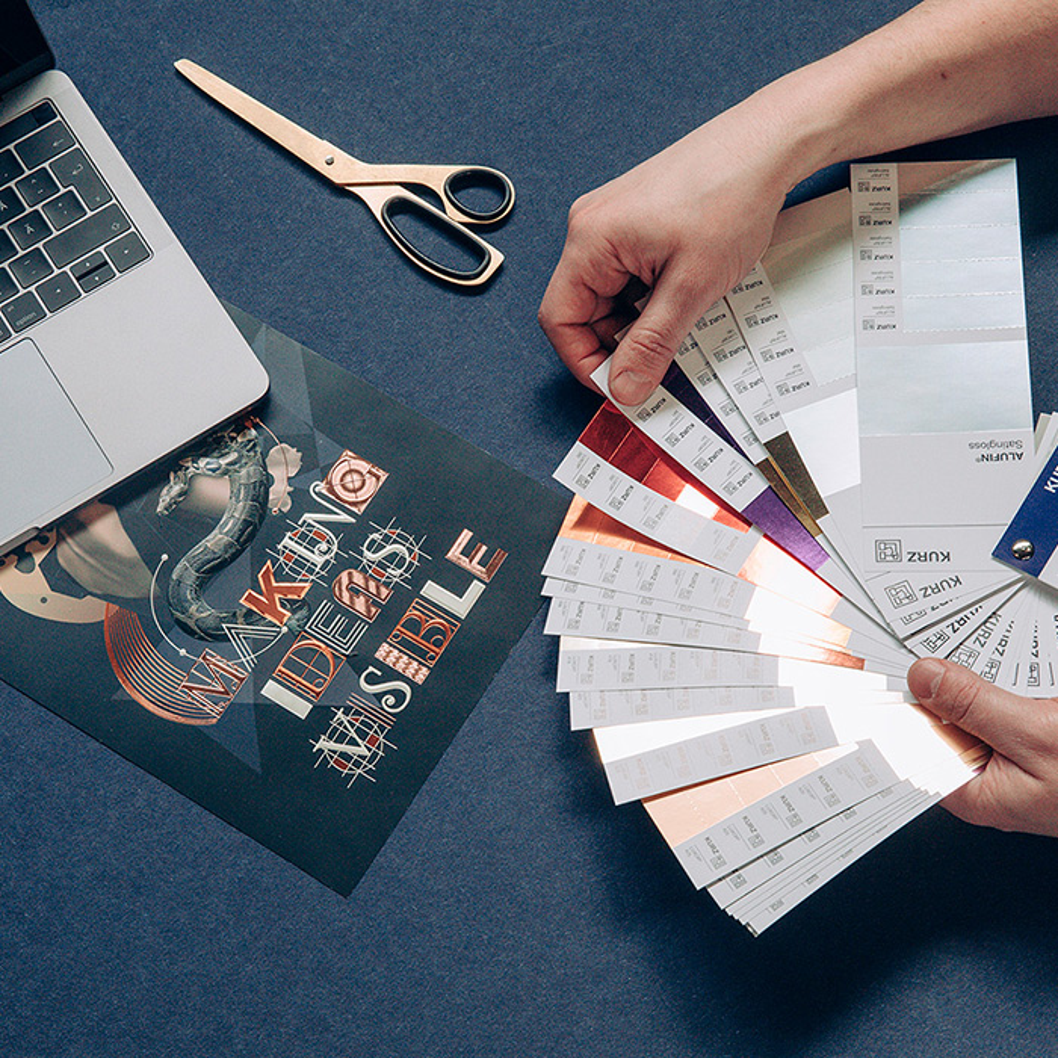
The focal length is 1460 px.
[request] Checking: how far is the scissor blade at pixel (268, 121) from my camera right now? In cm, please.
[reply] roughly 74.4 centimetres
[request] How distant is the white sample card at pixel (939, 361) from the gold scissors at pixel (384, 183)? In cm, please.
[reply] roughly 28.9 centimetres
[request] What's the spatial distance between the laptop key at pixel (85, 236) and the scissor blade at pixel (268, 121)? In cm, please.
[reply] roughly 11.2 centimetres
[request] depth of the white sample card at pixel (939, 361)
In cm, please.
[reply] roughly 69.7 centimetres
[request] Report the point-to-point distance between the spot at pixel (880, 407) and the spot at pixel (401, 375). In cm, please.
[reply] roughly 23.7 centimetres
